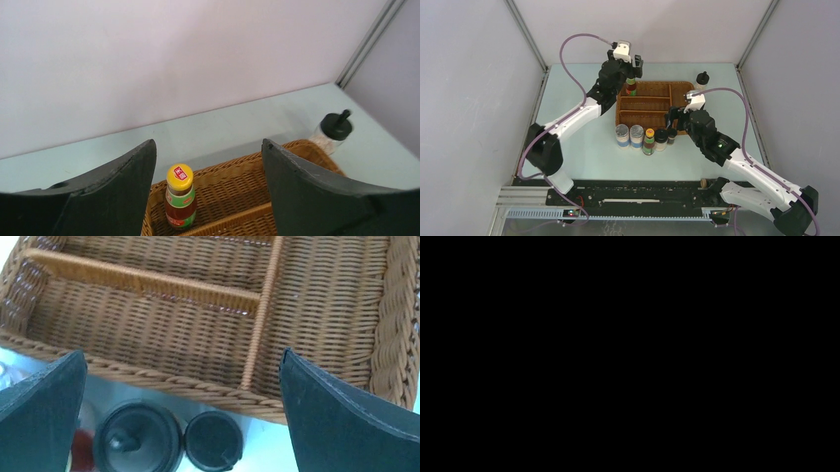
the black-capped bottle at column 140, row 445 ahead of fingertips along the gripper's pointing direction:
0.8 cm
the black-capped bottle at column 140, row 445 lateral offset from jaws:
Left by 2.8 cm
